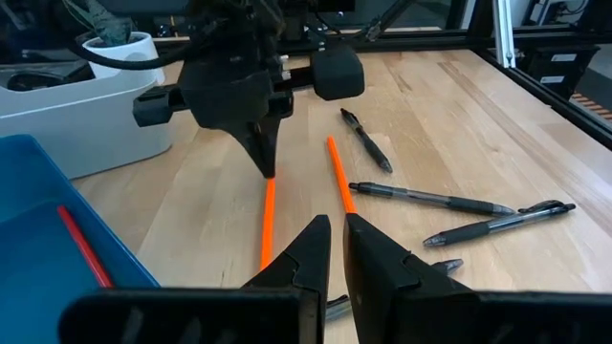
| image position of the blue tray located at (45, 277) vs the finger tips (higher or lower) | Lower |
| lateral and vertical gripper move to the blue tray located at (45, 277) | Left: 20.5 cm, down: 9.3 cm |
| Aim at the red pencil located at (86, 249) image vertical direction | Down |
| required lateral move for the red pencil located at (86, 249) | Left |
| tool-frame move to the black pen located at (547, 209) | Right: 18.8 cm, down: 5.9 cm, forward: 13.5 cm |
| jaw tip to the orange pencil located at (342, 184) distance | 18.6 cm |
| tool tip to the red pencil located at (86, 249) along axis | 10.7 cm |
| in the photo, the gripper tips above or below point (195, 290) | Above |
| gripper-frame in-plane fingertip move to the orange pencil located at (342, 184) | Right: 2.1 cm, down: 5.4 cm |
